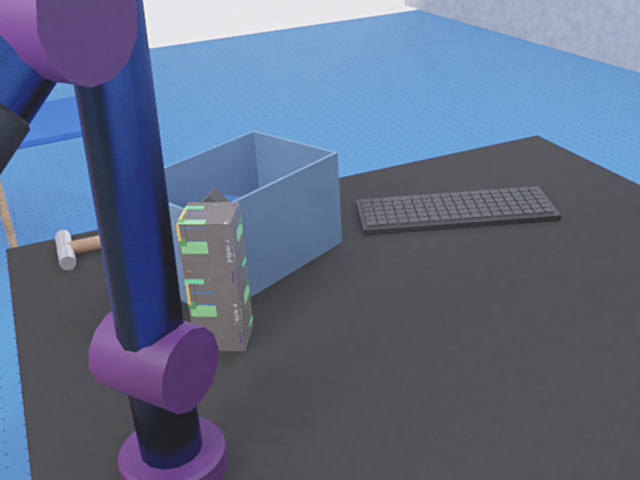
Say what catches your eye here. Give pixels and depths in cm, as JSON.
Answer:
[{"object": "box", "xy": [216, 271], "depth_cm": 104.3}]

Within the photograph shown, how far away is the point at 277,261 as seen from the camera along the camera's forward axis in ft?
4.124

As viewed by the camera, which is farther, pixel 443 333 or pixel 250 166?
pixel 250 166

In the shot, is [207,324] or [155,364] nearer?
[155,364]

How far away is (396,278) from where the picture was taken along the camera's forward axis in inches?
49.48

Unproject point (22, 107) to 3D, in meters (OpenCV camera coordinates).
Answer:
(-0.202, -0.090, 0.528)

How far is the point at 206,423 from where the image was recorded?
916 millimetres

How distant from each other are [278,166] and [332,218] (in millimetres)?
152

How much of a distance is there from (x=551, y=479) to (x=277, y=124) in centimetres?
326.8

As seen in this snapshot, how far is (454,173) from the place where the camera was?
63.91 inches

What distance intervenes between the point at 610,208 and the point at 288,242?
0.618 m

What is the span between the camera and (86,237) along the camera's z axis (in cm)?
145.1

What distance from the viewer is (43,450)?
0.942m

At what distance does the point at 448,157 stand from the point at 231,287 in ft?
2.635

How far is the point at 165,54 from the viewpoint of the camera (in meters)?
5.423

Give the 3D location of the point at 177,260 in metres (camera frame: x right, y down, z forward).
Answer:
(-0.219, 0.032, 1.194)

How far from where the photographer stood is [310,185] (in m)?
1.269

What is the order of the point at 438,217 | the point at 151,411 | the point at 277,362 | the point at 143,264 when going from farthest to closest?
1. the point at 438,217
2. the point at 277,362
3. the point at 151,411
4. the point at 143,264
